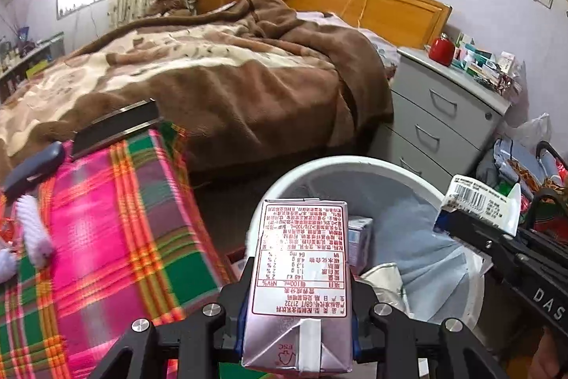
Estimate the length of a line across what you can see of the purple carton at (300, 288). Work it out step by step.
Actual size ~ 3.6 cm
Edges: (250, 287), (350, 289)
Size in pixels = sqrt((350 - 250)**2 + (289 - 287)**2) = 100 px
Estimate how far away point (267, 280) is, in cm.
8.4
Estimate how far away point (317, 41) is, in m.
0.677
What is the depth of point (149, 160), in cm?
24.6
